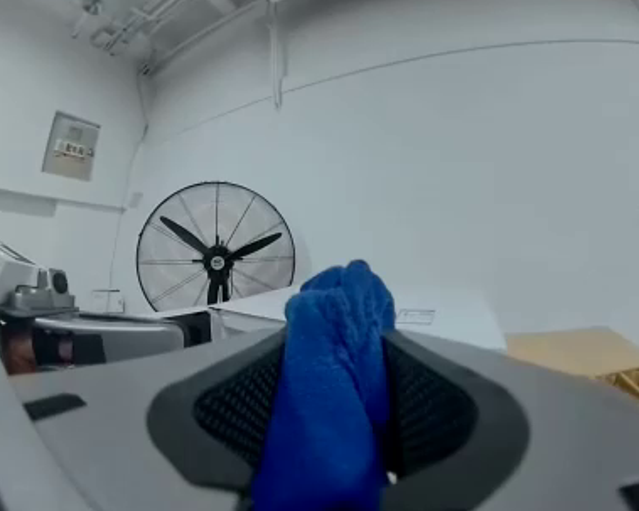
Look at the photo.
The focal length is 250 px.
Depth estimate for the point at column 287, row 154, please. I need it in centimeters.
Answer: 147.5 centimeters.
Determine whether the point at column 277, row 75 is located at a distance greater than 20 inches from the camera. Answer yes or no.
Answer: Yes.
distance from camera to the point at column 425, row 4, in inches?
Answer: 40.5 inches.
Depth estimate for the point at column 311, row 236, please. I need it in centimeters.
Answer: 142.4 centimeters.
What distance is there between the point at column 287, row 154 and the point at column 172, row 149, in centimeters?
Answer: 126.7 centimeters.
